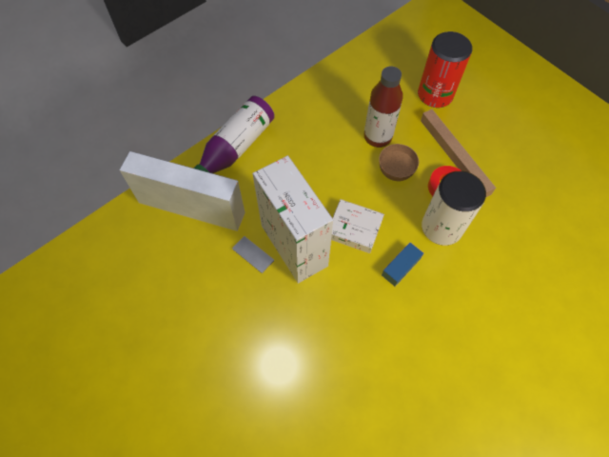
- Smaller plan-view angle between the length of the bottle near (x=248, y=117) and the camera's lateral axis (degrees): 55
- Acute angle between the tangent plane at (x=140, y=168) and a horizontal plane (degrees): 0
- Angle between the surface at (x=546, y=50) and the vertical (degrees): 0
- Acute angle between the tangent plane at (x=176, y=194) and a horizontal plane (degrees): 90
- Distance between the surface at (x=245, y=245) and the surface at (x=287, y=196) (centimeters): 17.2
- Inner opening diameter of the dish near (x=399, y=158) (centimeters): 6.5
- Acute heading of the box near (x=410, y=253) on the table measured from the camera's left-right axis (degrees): 46
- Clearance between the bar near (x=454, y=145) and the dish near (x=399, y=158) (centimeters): 5.5
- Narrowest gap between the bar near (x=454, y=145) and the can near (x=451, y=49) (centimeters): 2.0
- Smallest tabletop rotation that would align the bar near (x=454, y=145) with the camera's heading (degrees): 28
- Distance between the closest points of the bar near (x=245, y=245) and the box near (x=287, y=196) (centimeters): 1.3
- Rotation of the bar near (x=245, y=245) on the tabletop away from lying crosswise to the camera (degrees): 40
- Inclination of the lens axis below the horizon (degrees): 64
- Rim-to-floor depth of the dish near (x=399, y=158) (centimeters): 1.6
